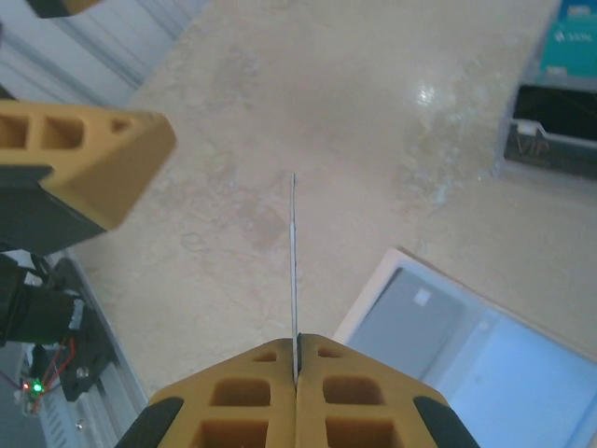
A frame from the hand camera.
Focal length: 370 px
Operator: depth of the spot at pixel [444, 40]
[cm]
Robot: About 34.1 cm.
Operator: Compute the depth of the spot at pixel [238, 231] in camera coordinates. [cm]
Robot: About 37.6 cm.
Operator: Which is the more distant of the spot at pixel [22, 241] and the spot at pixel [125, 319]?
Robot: The spot at pixel [125, 319].
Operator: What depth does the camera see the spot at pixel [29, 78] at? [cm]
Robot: About 57.0 cm.
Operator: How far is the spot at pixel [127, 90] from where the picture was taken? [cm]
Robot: About 66.5 cm.
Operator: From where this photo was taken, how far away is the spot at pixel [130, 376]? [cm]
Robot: About 37.2 cm.
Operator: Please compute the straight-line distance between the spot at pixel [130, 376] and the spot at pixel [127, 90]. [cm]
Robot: About 51.3 cm.
